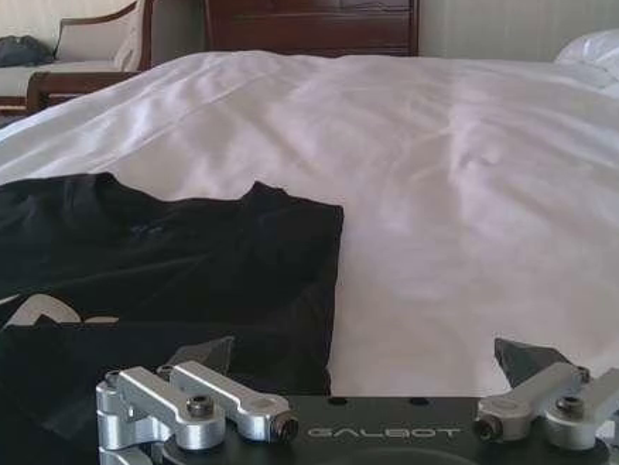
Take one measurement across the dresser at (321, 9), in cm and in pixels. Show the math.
True span ≈ 113.9 cm
Endpoints: (205, 9), (417, 9)
Apparent span = 417 − 205 = 212 px
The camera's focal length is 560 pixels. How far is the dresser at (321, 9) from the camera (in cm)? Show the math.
Depth = focal length × true span / apparent span = 560 × 113.9 / 212 = 300.9 cm
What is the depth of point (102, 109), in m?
0.951
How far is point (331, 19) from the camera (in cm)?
289.5
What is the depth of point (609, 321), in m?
0.339
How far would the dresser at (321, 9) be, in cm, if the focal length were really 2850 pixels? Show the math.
Depth = focal length × true span / apparent span = 2850 × 113.9 / 212 = 1531.2 cm
